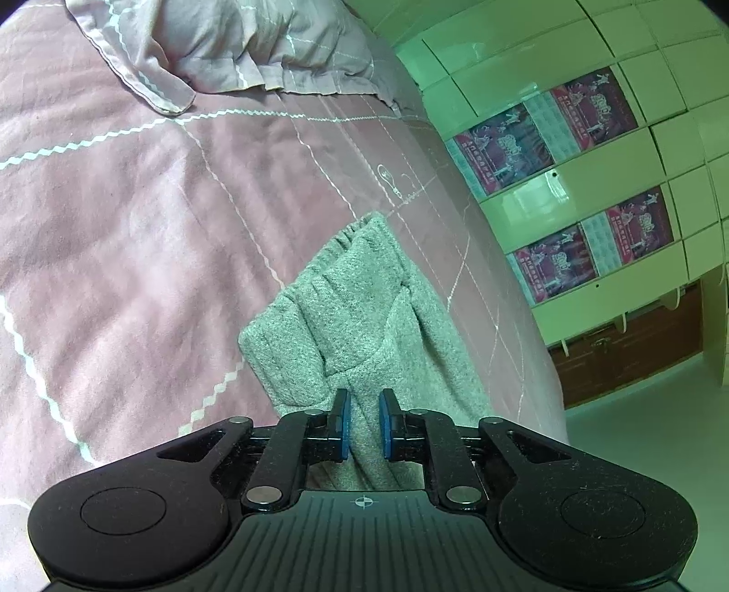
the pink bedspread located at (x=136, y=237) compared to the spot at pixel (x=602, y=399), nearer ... the pink bedspread located at (x=136, y=237)
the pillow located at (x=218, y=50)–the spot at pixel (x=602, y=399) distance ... 3626 millimetres
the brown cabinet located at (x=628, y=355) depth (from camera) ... 2384 millimetres
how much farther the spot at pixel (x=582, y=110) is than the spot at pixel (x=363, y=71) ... 813 millimetres
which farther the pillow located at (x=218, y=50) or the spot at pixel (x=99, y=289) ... the pillow located at (x=218, y=50)
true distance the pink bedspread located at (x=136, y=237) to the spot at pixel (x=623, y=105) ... 2177 millimetres
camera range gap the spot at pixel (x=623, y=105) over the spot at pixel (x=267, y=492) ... 1139 millimetres
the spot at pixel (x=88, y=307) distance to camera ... 99 millimetres
